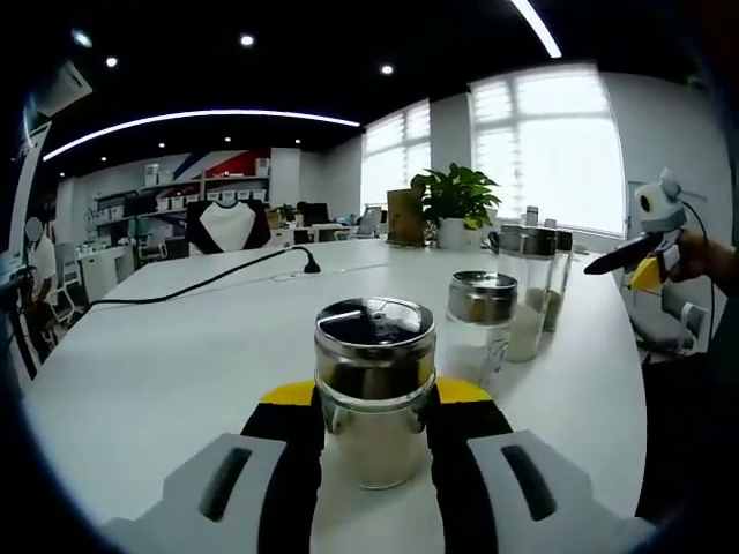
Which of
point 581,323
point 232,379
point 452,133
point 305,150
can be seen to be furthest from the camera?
point 305,150

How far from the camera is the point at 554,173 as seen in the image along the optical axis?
1.709 meters

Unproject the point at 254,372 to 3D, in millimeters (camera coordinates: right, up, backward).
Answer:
(-103, -82, -173)

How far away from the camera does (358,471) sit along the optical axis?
0.086m

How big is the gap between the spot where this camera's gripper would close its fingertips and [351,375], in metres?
0.058

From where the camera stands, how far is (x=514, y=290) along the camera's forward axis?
0.123 meters

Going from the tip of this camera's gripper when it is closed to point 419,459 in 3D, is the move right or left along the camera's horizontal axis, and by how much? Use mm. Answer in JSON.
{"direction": "right", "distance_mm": 23}

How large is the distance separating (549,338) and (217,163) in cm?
560.9

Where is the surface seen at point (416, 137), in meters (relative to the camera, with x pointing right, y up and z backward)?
(0.562, 1.987, -3.104)

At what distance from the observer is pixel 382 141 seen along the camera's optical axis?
3.707 metres

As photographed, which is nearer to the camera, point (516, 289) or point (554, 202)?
point (516, 289)

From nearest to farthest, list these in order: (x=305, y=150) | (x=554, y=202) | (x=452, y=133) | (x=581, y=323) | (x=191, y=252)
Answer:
(x=581, y=323)
(x=191, y=252)
(x=554, y=202)
(x=452, y=133)
(x=305, y=150)

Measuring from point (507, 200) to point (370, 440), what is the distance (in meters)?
2.658

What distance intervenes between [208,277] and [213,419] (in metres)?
0.469

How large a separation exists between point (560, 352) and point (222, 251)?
124.0 centimetres

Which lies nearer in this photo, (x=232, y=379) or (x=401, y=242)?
(x=232, y=379)

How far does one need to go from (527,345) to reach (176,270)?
81.3 cm

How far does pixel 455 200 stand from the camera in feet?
2.930

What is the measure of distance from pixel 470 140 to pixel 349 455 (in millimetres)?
3000

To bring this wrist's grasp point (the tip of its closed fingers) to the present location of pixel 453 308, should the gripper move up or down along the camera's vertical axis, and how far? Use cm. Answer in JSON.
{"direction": "up", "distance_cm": 3.1}

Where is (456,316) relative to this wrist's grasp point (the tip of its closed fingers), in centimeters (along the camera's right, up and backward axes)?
(4.8, 2.6, -0.8)

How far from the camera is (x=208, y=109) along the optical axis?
2.196 meters

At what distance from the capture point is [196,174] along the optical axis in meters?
3.639

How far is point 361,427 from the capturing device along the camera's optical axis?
0.074 metres

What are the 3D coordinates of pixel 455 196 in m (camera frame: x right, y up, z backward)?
(0.307, 0.306, -0.889)

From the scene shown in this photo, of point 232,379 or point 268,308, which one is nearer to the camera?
point 232,379

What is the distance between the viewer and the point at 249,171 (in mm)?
4287
